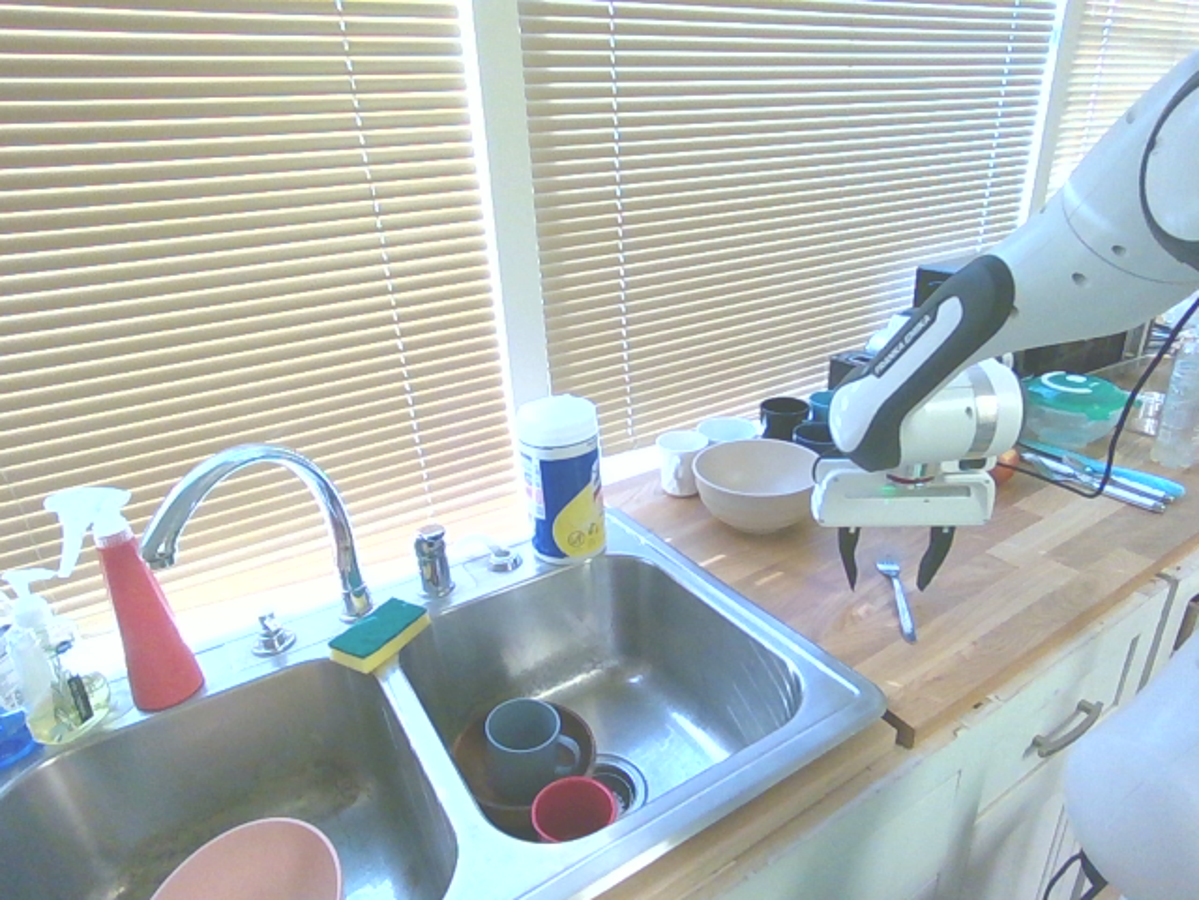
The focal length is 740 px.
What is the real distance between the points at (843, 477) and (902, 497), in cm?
7.2
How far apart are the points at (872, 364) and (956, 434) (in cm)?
10.3
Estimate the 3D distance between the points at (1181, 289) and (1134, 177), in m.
0.088
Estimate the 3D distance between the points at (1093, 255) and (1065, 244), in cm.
2.0
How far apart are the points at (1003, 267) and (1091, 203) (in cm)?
7.0
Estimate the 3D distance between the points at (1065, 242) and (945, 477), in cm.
37.1
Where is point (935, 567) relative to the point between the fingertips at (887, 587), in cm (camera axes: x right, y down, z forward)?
4.6, -3.0, -3.0
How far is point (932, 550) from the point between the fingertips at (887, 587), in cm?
7.5
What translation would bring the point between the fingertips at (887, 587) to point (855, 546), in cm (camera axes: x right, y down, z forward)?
-5.1, -5.5, -3.5
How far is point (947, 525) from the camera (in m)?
0.855
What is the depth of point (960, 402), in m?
0.666
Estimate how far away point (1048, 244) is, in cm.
49.8
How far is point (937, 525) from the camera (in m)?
0.856
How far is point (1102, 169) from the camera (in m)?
0.452
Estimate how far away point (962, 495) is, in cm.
83.2
